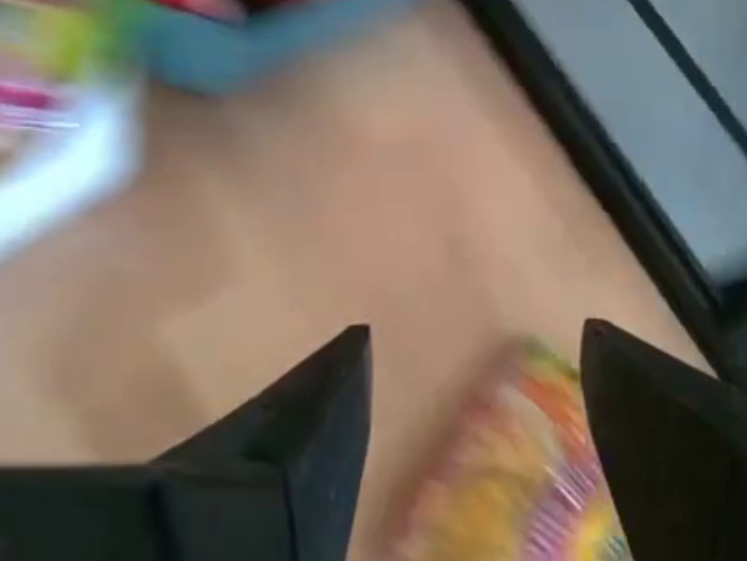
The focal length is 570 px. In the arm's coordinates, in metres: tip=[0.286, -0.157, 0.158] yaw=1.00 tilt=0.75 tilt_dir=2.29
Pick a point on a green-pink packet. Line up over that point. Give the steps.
Green-pink packet: pixel (514, 473)
Spot straight below the gripper: (345, 423)
Gap right in the image: about 0.064 m
Gap up in the image: about -0.022 m
Image right, in the arm's axes = (cos(yaw), sin(yaw)) = (cos(1.00), sin(1.00)) = (0.540, 0.841)
Image up, in the arm's axes = (-sin(yaw), cos(yaw)) = (-0.841, 0.540)
Move = gap right * image right + gap up * image up = 0.064 * (0.540, 0.841) + (-0.022) * (-0.841, 0.540) = (0.053, 0.042) m
New position = tip + move = (0.286, -0.157) + (0.053, 0.042) = (0.339, -0.115) m
Distance to move = sqrt(0.053^2 + 0.042^2) = 0.068 m
Already lined up (within 0.02 m)? 0.068 >= 0.02, so no
